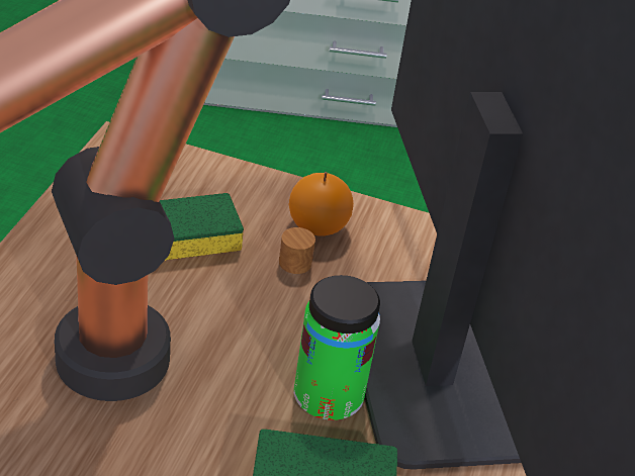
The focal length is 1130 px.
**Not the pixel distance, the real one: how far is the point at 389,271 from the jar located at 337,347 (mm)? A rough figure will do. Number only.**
233

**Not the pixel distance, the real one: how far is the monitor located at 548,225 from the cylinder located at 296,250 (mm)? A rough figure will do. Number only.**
347

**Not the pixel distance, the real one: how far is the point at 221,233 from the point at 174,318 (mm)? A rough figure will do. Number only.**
105

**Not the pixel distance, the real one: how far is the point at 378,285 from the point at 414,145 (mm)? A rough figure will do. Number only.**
143

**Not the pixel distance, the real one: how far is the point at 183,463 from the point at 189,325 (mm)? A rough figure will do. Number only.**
157

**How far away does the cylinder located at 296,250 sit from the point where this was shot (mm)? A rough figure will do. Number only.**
1078

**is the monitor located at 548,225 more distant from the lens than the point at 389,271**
No.

